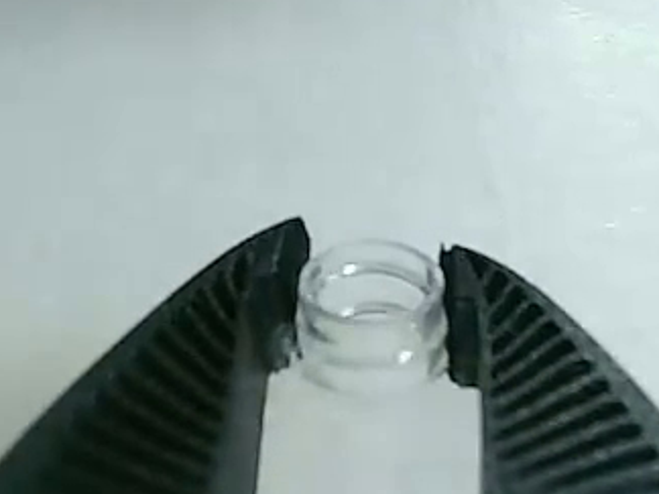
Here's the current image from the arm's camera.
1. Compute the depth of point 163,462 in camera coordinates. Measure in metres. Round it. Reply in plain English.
From where the picture was taken, point 163,462 is about 0.10 metres away.
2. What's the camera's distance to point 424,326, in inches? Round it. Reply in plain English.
Relative to the camera, point 424,326 sits at a depth of 5 inches.
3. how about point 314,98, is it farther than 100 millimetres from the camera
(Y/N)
Y
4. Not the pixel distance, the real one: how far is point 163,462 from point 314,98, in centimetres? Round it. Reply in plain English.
Between point 163,462 and point 314,98, the distance is 21 centimetres.
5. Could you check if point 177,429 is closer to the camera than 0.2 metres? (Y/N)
Y
